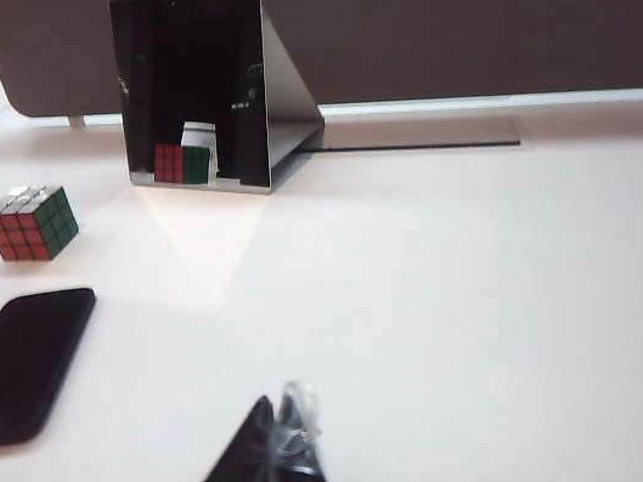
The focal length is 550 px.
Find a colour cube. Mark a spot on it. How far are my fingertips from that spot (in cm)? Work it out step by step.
Where the fingertips would meet: at (278, 403), depth ~ 9.6 cm
Colour cube: at (29, 224), depth ~ 54.9 cm
Forward = object depth - fingertip depth = 54.9 - 9.6 = 45.3 cm
Right of the fingertips ~ -28.8 cm
Down from the fingertips ~ -0.2 cm
Distance = sqrt(forward**2 + right**2 + down**2) = sqrt(45.3**2 + (-28.8)**2 + (-0.2)**2) = 53.7 cm
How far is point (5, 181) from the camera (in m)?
0.750
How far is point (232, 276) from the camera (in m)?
0.516
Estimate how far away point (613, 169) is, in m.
0.624
